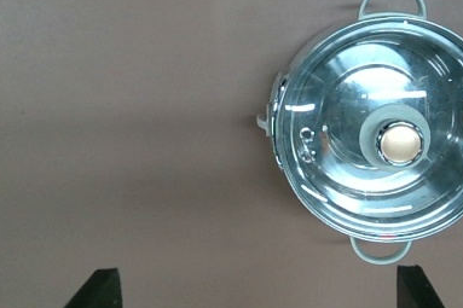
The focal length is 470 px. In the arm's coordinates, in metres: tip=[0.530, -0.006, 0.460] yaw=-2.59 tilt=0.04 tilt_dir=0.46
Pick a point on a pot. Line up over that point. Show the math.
Pot: pixel (382, 121)
Spot straight below the gripper: (291, 122)
Gap right in the image ≈ 0.091 m
Gap up in the image ≈ 0.009 m
Image right, in the arm's axes = (cos(yaw), sin(yaw)) = (cos(-2.59), sin(-2.59)) = (-0.852, -0.524)
Image up, in the arm's axes = (-sin(yaw), cos(yaw)) = (0.524, -0.852)
Move = gap right × image right + gap up × image up = 0.091 × (-0.852, -0.524) + 0.009 × (0.524, -0.852) = (-0.073, -0.055) m
New position = tip + move = (0.530, -0.006) + (-0.073, -0.055) = (0.457, -0.061) m
Distance to move = √((-0.073)² + (-0.055)²) = 0.091 m
Lined up before the move (within 0.02 m)? 0.091 ≥ 0.02, so no
